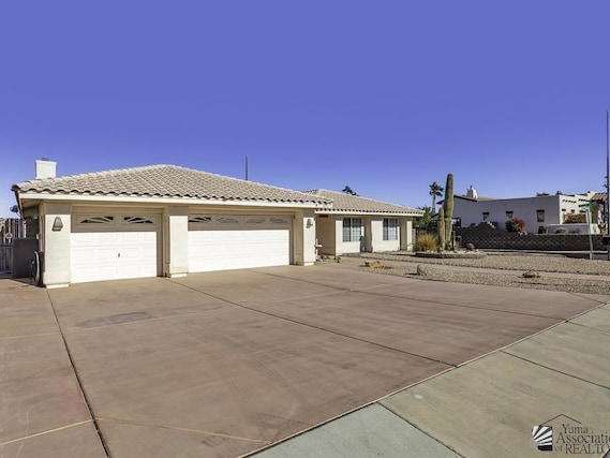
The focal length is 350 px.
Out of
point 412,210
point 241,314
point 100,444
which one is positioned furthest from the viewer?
point 412,210

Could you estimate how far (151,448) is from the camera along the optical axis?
9.07ft

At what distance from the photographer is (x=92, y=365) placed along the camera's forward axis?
4.52 m

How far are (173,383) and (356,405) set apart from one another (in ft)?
6.81

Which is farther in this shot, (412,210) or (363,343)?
(412,210)

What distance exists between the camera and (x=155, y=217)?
1344 centimetres

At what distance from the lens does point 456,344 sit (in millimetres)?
5523

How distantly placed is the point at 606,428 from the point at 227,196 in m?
12.8

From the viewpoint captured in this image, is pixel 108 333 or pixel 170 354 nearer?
pixel 170 354

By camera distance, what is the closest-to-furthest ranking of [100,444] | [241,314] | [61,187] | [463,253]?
[100,444] → [241,314] → [61,187] → [463,253]

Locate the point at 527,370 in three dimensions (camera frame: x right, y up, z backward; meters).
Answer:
(2.81, -1.79, -4.60)

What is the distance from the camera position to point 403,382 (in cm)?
411

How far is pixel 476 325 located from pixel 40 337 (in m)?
7.62

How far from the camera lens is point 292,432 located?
305cm

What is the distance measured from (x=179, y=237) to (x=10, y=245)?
7522mm

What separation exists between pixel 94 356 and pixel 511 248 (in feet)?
108

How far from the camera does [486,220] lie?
43568 millimetres

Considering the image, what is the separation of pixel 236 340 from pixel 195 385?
5.51ft

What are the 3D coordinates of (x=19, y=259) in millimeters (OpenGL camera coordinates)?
(-11025, -1162, -13248)

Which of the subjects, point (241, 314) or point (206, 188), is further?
point (206, 188)

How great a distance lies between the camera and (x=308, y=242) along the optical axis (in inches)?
679

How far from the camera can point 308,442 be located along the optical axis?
9.63ft

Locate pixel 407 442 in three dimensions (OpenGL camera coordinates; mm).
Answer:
(856, -1782, -2997)
